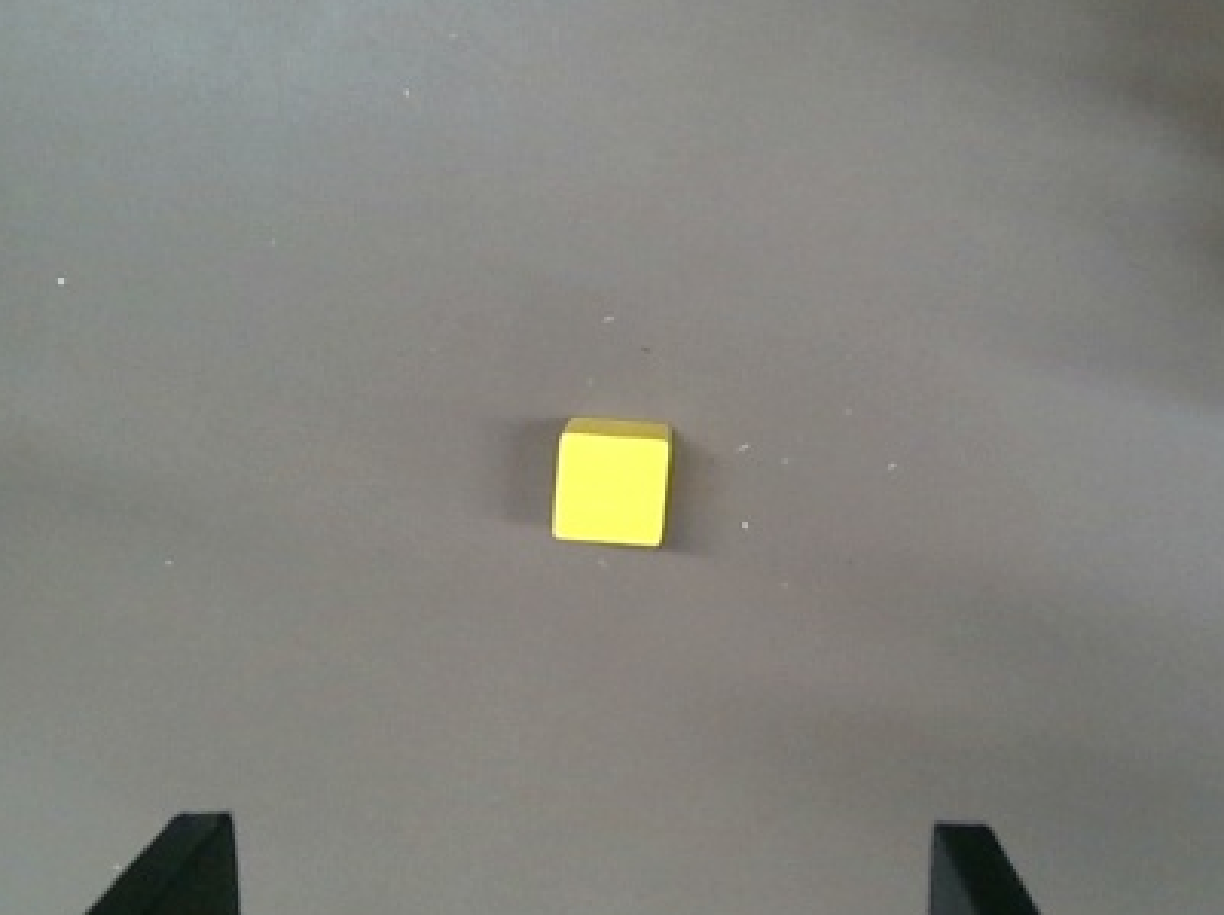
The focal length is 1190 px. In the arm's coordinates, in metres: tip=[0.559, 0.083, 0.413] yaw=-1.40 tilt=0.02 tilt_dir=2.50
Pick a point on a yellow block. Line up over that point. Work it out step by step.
Yellow block: pixel (615, 465)
Where the gripper would land: (654, 448)
Gap right in the image ≈ -0.017 m
Gap up in the image ≈ -0.007 m
Image right, in the arm's axes = (cos(yaw), sin(yaw)) = (cos(-1.40), sin(-1.40)) = (0.170, -0.985)
Image up, in the arm's axes = (-sin(yaw), cos(yaw)) = (0.985, 0.170)
Move = gap right · image right + gap up · image up = -0.017 · (0.170, -0.985) + (-0.007) · (0.985, 0.170) = (-0.010, 0.016) m
Goal = tip + move = (0.559, 0.083) + (-0.010, 0.016) = (0.549, 0.099) m
Distance to move = √((-0.010)² + 0.016²) = 0.019 m
Lined up already (within 0.02 m)? 0.019 < 0.02, so yes
